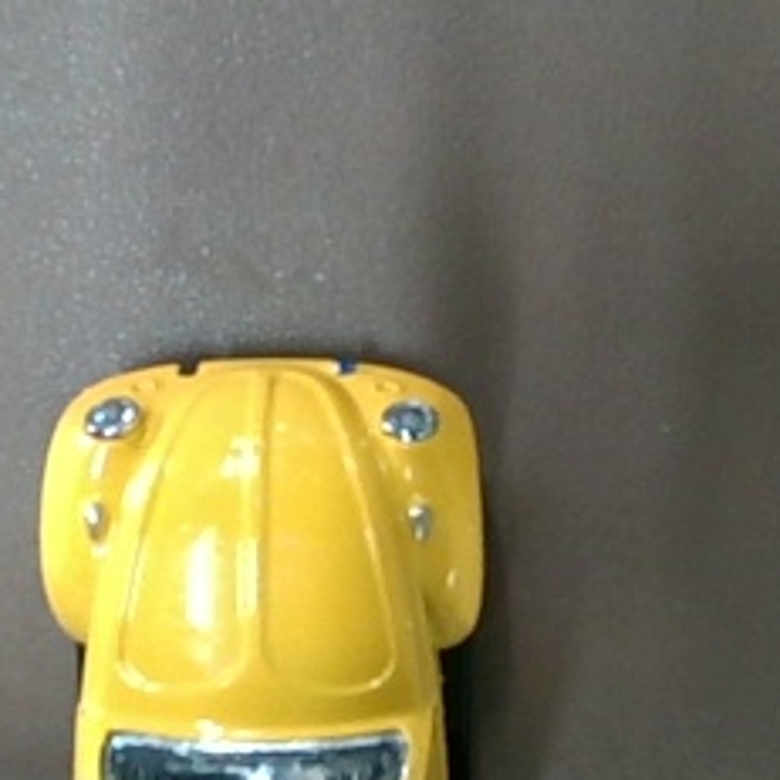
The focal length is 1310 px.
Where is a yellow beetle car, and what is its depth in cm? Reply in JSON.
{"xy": [261, 521], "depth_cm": 12.8}
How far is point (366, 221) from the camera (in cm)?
15.0
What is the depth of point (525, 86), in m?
0.146
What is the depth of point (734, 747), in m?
0.156
